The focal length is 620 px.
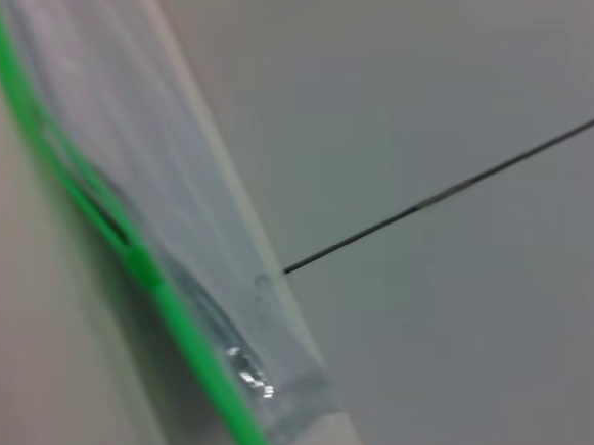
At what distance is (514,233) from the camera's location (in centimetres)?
42.2

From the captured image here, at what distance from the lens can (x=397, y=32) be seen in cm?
44.8

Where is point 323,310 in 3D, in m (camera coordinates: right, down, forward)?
(0.019, 0.062, 0.432)

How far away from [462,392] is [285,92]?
24.3 centimetres

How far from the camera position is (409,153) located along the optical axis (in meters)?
0.438

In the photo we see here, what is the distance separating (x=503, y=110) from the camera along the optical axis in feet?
1.425

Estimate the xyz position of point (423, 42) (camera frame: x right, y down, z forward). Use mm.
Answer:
(90, -129, 445)

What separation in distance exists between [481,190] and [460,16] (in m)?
0.126

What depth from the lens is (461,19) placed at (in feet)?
1.459

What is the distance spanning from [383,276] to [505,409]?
0.118 meters

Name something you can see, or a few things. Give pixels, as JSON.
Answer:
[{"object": "green zipper", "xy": [164, 290]}, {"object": "pouch", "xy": [184, 198]}]

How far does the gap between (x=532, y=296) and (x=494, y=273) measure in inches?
1.13

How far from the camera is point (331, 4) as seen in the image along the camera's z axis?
454mm

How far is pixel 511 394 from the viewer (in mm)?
412

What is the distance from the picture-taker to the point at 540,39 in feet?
1.437
